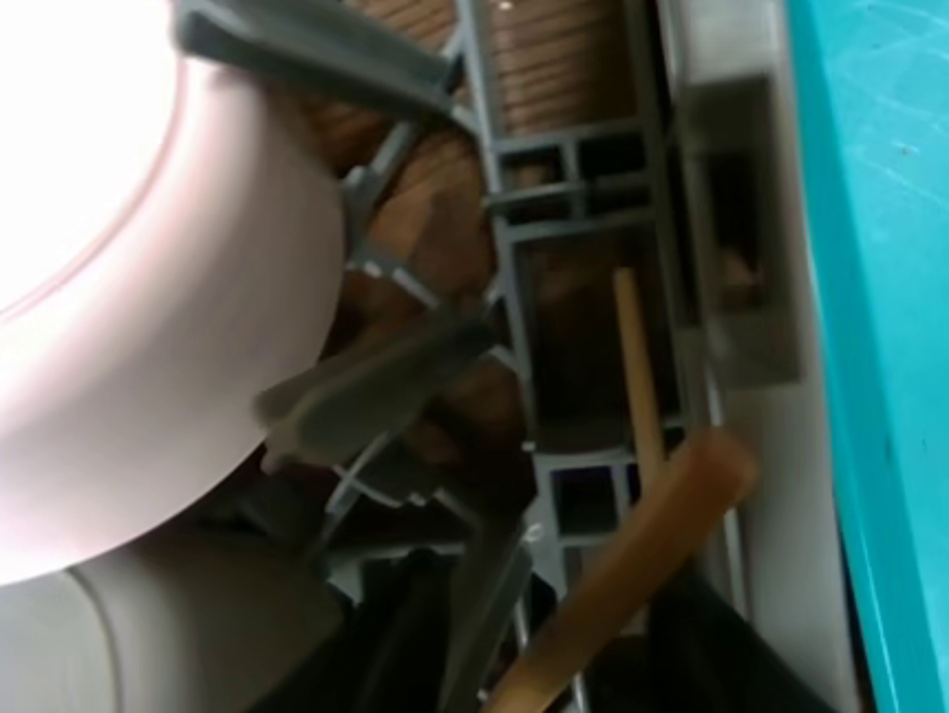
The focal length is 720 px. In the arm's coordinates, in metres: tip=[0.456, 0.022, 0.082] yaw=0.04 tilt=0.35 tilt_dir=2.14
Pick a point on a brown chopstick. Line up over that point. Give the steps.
Brown chopstick: at (641, 385)
Where the gripper would land: (603, 436)
Gap right in the picture ≈ 0.008 m
Gap up in the picture ≈ 0.012 m
Picture right, in the arm's axes = (cos(yaw), sin(yaw)) = (cos(0.04), sin(0.04)) = (0.999, 0.040)
Picture up, in the arm's axes = (-sin(yaw), cos(yaw)) = (-0.040, 0.999)
Move = gap right · picture right + gap up · picture up = 0.008 · (0.999, 0.040) + 0.012 · (-0.040, 0.999) = (0.008, 0.012) m
Target = tip + move = (0.456, 0.022) + (0.008, 0.012) = (0.464, 0.034) m
Distance to move = √(0.008² + 0.012²) = 0.014 m
Lined up before moving (within 0.02 m)? 0.014 < 0.02, so yes
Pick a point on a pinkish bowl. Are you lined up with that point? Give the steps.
Pinkish bowl: at (43, 241)
Where the gripper would land: (603, 436)
Gap right in the picture ≈ -0.063 m
Gap up in the picture ≈ 0.045 m
Picture right, in the arm's axes = (cos(yaw), sin(yaw)) = (cos(0.04), sin(0.04)) = (0.999, 0.040)
Picture up, in the arm's axes = (-sin(yaw), cos(yaw)) = (-0.040, 0.999)
Move = gap right · picture right + gap up · picture up = -0.063 · (0.999, 0.040) + 0.045 · (-0.040, 0.999) = (-0.065, 0.042) m
Target = tip + move = (0.456, 0.022) + (-0.065, 0.042) = (0.391, 0.064) m
Distance to move = √((-0.065)² + 0.042²) = 0.077 m
Lined up (within 0.02 m)? 0.077 ≥ 0.02, so no
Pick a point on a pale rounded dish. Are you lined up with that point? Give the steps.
Pale rounded dish: at (43, 650)
Where the gripper would land: (603, 436)
Gap right in the picture ≈ -0.082 m
Gap up in the picture ≈ -0.022 m
Picture right, in the arm's axes = (cos(yaw), sin(yaw)) = (cos(0.04), sin(0.04)) = (0.999, 0.040)
Picture up, in the arm's axes = (-sin(yaw), cos(yaw)) = (-0.040, 0.999)
Move = gap right · picture right + gap up · picture up = -0.082 · (0.999, 0.040) + (-0.022) · (-0.040, 0.999) = (-0.081, -0.025) m
Target = tip + move = (0.456, 0.022) + (-0.081, -0.025) = (0.375, -0.003) m
Distance to move = √((-0.081)² + (-0.025)²) = 0.085 m
Lined up (within 0.02 m)? 0.085 ≥ 0.02, so no
